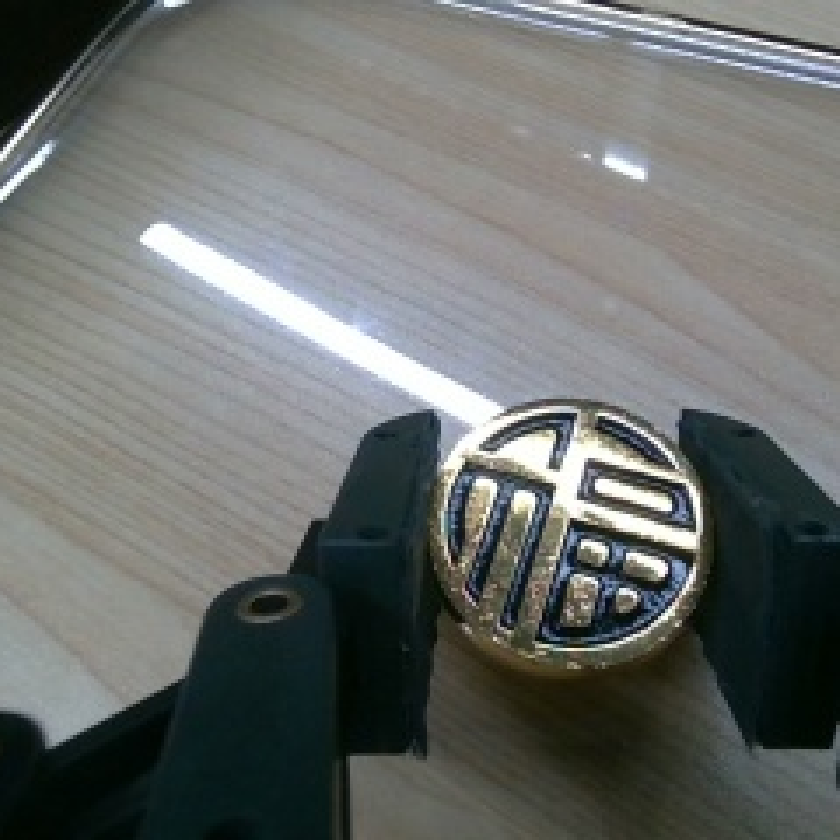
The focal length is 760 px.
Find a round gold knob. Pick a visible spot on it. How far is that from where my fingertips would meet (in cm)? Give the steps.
Where the fingertips would meet: at (555, 464), depth ≈ 11.2 cm
Round gold knob: at (568, 533), depth ≈ 8.2 cm
Ahead = object depth - fingertip depth = 8.2 - 11.2 = -3.0 cm
Right of the fingertips ≈ -0.1 cm
Down from the fingertips ≈ 0.6 cm
Straight-line distance = √(ahead² + right² + down²) = √((-3.0)² + (-0.1)² + 0.6²) = 3.1 cm
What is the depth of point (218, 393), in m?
0.13
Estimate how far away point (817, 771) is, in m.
0.10
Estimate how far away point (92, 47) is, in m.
0.17
